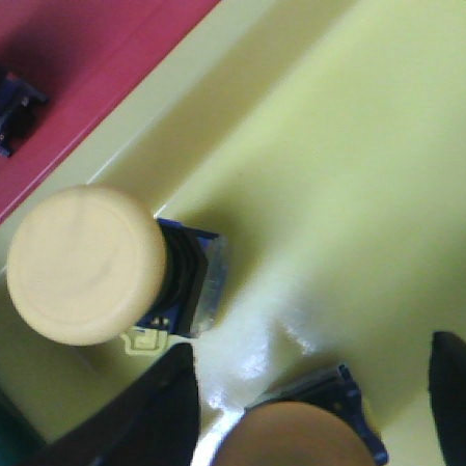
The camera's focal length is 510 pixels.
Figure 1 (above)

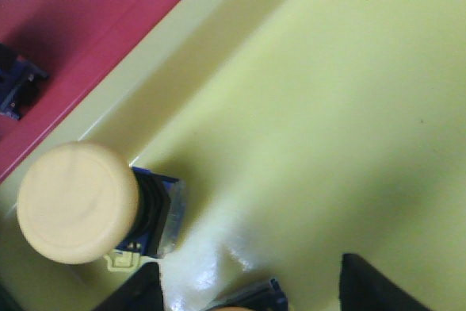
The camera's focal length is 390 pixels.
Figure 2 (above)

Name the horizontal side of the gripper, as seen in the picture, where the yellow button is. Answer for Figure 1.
Left.
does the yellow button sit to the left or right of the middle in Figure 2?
Left.
